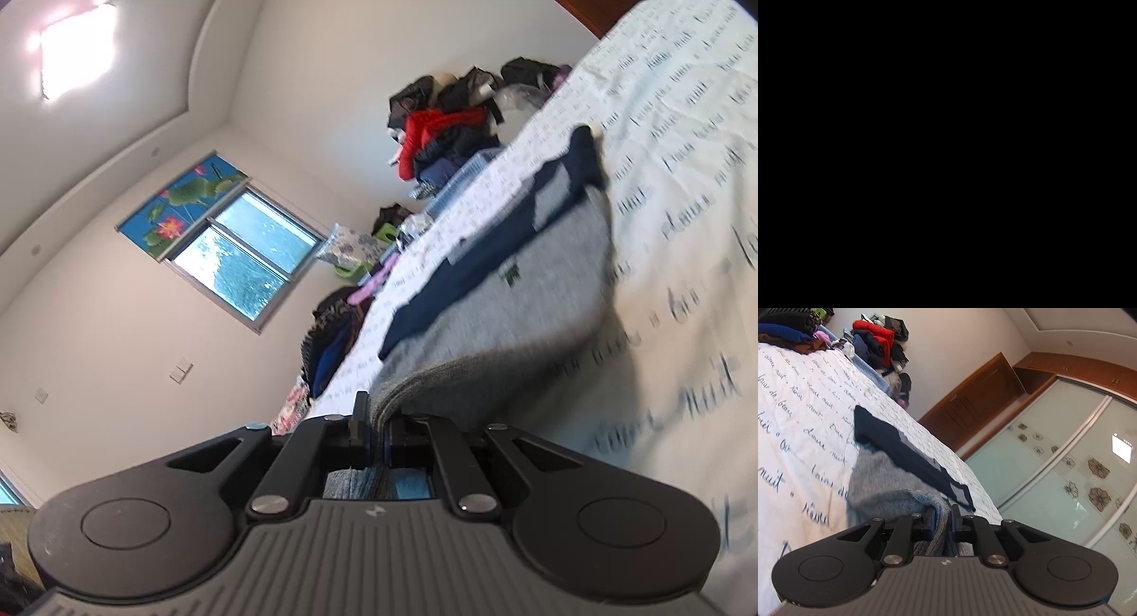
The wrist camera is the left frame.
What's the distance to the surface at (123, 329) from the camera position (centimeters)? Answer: 204.0 centimeters
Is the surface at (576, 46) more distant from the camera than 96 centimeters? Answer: yes
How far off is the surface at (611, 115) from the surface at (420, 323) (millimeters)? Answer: 423 millimeters
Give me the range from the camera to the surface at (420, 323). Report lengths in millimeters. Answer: 551 millimeters
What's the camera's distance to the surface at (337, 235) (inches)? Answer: 113.4 inches
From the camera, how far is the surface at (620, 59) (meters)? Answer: 0.370 meters
